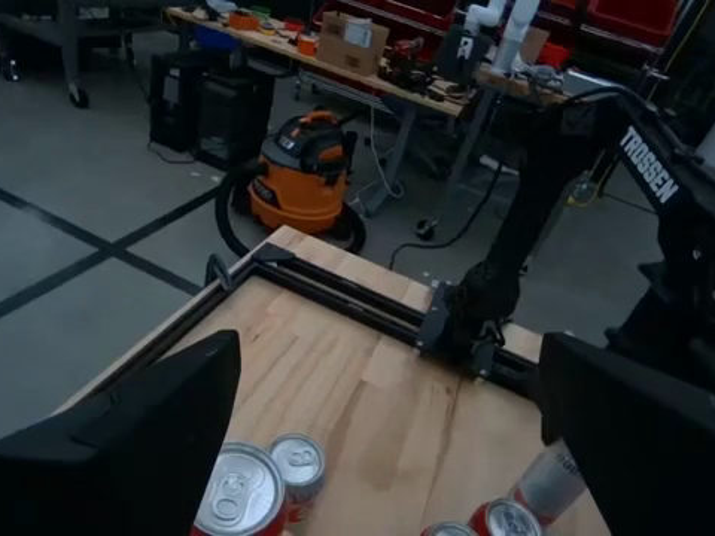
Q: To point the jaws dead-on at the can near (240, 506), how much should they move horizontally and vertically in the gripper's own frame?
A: To center the can near (240, 506) on the tool axis, the gripper moves 0.067 metres left and 0.140 metres down.
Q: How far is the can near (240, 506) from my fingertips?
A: From the end effector fingertips to the can near (240, 506) it is 0.180 metres.
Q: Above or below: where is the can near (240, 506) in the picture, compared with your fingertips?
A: In the picture, the can near (240, 506) is below the fingertips.
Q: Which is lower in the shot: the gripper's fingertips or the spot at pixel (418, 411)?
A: The spot at pixel (418, 411) is lower in the shot.
